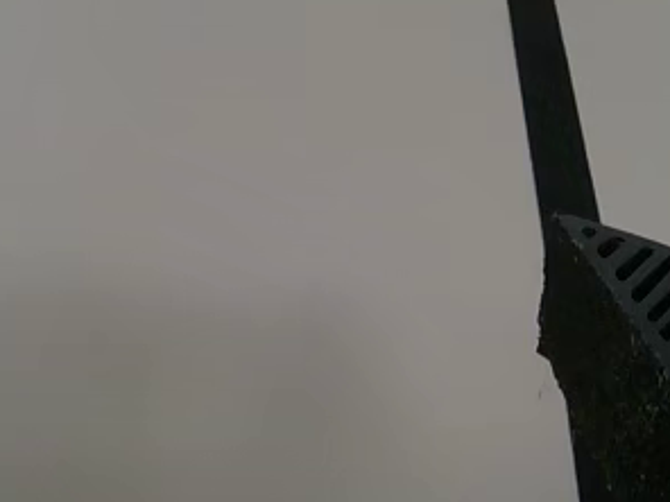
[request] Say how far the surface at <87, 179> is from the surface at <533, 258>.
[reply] My estimate is 18.7 centimeters.
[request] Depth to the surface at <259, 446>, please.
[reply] It's roughly 30.0 centimeters from the lens.
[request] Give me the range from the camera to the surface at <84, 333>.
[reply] 32.6 centimeters from the camera.
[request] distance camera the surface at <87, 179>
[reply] 37.4 centimeters or so.
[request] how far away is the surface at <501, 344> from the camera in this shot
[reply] 32.8 centimeters.
